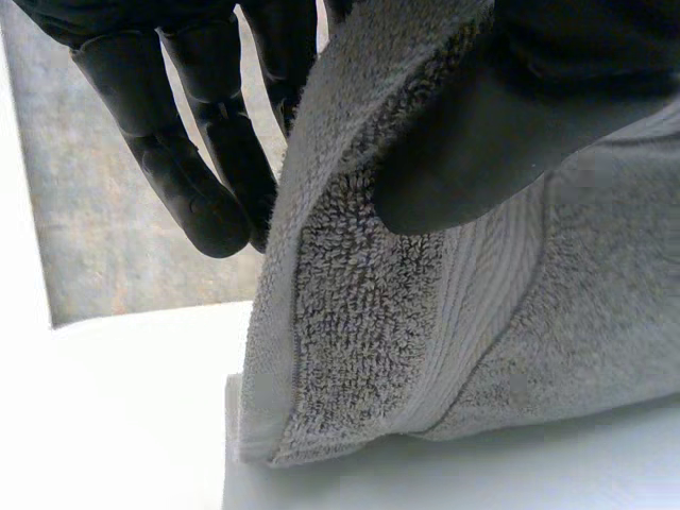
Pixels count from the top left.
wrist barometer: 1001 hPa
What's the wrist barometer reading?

1001 hPa

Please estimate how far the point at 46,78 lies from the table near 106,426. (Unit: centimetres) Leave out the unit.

47.8

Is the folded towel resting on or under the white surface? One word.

On

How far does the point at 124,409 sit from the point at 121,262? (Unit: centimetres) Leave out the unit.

31.7

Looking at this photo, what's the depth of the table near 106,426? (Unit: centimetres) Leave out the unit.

32.6

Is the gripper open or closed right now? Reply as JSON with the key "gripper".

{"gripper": "open"}

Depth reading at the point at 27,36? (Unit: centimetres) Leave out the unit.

53.3

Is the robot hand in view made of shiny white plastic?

No, the hand is black.

